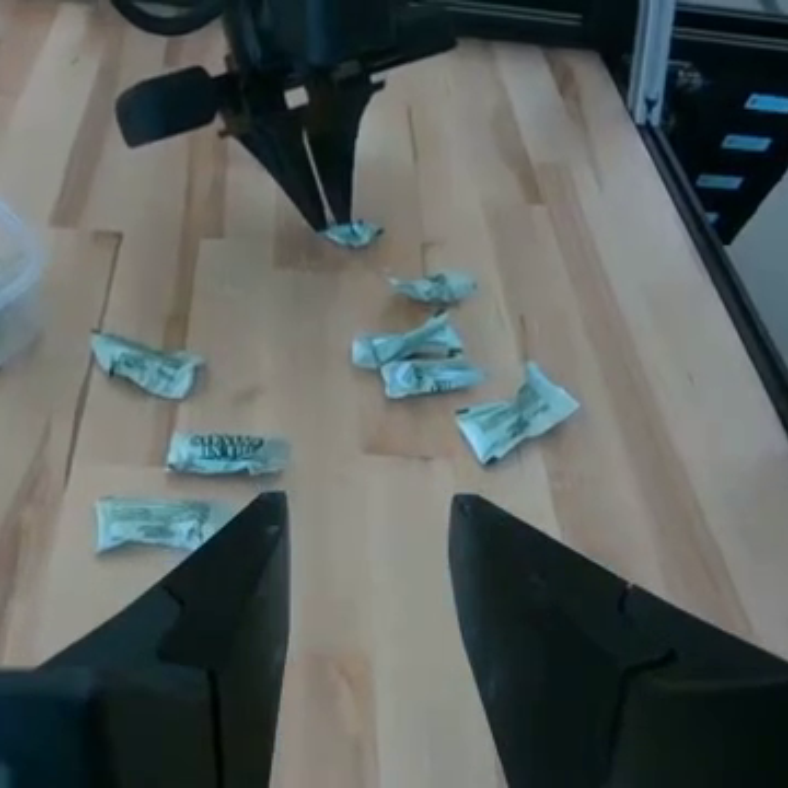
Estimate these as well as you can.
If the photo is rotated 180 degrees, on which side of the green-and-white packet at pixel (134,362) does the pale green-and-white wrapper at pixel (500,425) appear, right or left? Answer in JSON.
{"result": "left"}

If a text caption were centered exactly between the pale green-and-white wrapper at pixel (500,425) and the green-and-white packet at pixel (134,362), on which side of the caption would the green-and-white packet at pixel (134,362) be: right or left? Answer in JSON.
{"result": "left"}

